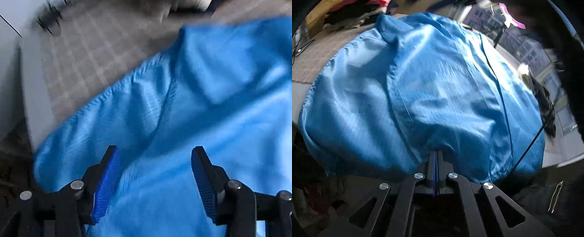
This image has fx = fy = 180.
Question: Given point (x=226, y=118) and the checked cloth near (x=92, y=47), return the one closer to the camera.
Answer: Point (x=226, y=118) is closest.

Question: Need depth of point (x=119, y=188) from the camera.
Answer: Its depth is about 9.5 in.

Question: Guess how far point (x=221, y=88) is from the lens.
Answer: Point (x=221, y=88) sits about 10.2 in away.

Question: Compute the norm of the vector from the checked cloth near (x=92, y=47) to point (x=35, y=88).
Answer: Approximately 6.6 in.

